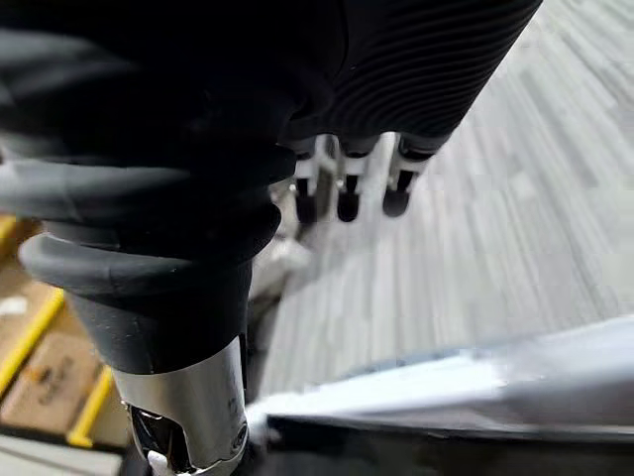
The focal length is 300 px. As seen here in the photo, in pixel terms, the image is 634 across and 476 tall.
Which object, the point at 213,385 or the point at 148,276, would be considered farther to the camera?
the point at 213,385

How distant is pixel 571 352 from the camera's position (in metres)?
0.15

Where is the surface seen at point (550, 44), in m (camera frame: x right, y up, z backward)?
(0.653, 0.557, -0.796)

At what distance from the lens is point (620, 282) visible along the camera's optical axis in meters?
0.48

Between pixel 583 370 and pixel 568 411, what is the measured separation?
0.072ft

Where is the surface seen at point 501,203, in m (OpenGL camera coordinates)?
(0.468, 0.113, -0.726)

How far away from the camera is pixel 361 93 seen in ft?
0.27

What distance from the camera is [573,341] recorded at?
0.15 m

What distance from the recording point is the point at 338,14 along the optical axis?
6.1 cm

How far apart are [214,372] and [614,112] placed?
2.890 feet

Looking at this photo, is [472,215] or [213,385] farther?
[472,215]

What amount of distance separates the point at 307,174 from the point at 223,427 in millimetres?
129

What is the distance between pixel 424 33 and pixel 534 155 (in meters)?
0.84

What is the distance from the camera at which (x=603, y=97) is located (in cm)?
62.9

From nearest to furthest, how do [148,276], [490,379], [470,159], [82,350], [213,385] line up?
[148,276], [213,385], [490,379], [470,159], [82,350]

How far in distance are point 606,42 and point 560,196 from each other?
0.41 m

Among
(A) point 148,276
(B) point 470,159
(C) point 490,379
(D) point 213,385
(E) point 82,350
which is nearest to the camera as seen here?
(A) point 148,276

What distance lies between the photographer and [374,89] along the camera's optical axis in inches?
3.22

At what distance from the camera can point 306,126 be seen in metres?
0.09

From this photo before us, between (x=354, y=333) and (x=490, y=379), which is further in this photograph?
(x=354, y=333)

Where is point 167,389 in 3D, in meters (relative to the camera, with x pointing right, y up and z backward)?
(-0.053, -0.052, -0.114)

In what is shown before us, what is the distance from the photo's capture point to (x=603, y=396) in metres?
0.13

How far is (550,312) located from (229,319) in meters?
0.66
